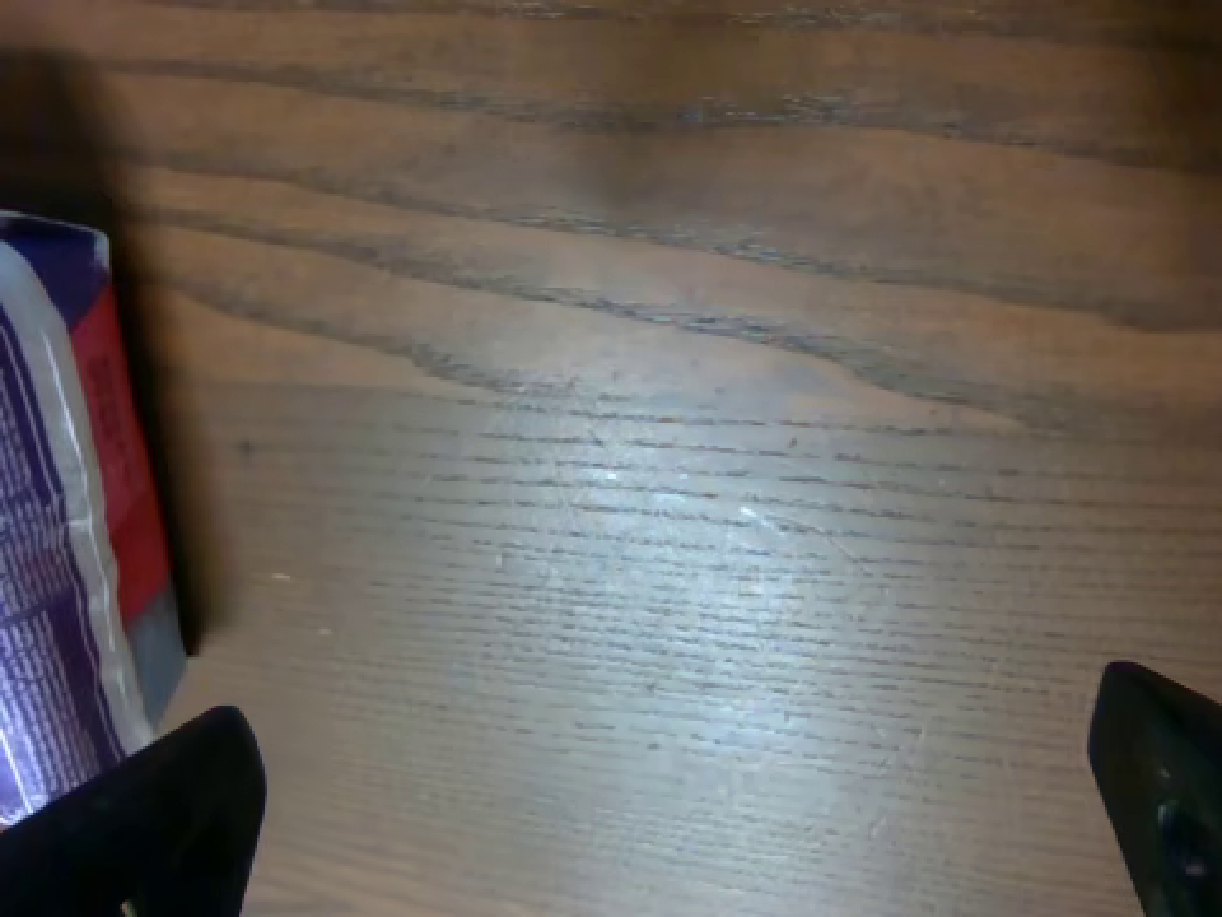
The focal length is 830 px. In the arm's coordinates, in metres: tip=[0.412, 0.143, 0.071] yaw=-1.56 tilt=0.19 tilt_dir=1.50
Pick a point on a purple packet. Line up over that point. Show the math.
Purple packet: pixel (8, 599)
Going straight down, the gripper lands at: (723, 476)
Offset right in the picture ≈ -0.119 m
Offset up in the picture ≈ -0.012 m
Picture right, in the arm's axes = (cos(yaw), sin(yaw)) = (cos(-1.56), sin(-1.56)) = (0.011, -1.000)
Picture up, in the arm's axes = (-sin(yaw), cos(yaw)) = (1.000, 0.011)
Move = offset right × picture right + offset up × picture up = -0.119 × (0.011, -1.000) + (-0.012) × (1.000, 0.011) = (-0.013, 0.119) m
Target = tip + move = (0.412, 0.143) + (-0.013, 0.119) = (0.399, 0.262) m
Distance to move = √((-0.013)² + 0.119²) = 0.120 m
Lined up already (within 0.02 m)? 0.120 ≥ 0.02, so no
